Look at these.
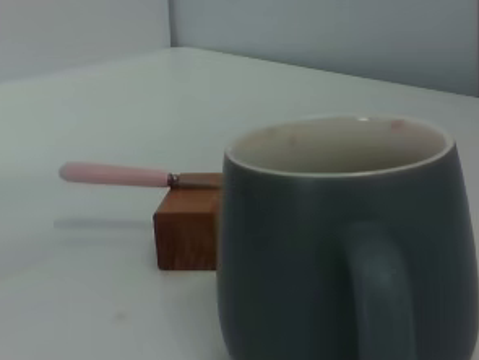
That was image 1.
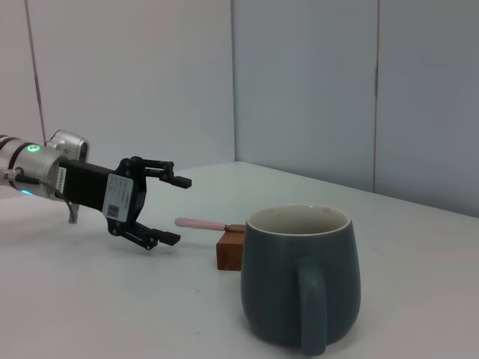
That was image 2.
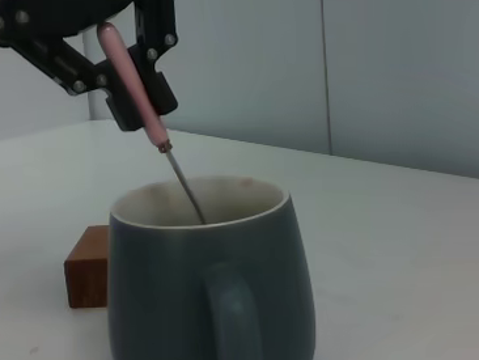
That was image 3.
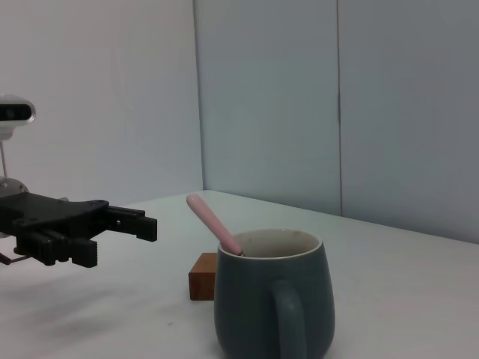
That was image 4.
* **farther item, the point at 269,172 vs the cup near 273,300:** The point at 269,172.
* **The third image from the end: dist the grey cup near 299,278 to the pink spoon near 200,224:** 8.9 inches.
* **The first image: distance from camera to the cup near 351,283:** 11.9 inches.
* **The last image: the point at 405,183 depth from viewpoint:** 26.1 inches.
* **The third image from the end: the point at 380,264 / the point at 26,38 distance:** 26.1 inches.
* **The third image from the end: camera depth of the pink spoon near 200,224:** 19.9 inches.
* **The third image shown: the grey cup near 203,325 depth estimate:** 12.2 inches.
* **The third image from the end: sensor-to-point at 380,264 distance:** 18.5 inches.
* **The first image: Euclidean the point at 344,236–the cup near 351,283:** 0.6 inches.
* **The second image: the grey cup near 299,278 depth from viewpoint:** 11.6 inches.
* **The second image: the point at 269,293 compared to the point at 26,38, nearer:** The point at 269,293.
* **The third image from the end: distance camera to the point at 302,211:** 14.7 inches.
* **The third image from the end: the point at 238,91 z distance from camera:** 39.9 inches.
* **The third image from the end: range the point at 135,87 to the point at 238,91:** 9.3 inches.
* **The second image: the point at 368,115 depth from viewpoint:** 28.9 inches.
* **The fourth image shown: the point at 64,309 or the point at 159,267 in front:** The point at 64,309.
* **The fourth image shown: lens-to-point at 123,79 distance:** 35.4 inches.
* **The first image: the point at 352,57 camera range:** 33.7 inches.
